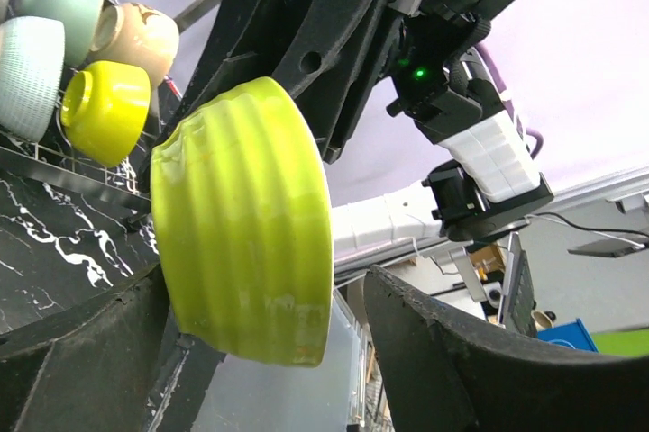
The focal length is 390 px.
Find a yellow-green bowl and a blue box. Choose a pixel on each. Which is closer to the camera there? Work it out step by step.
Yellow-green bowl: at (240, 193), depth ~ 10.5 cm
Blue box: at (569, 335), depth ~ 217.6 cm
Compare the depths: 10.5 < 217.6
Answer: yellow-green bowl
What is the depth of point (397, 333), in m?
0.104
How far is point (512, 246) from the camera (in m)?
0.705
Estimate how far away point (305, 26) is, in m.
0.154
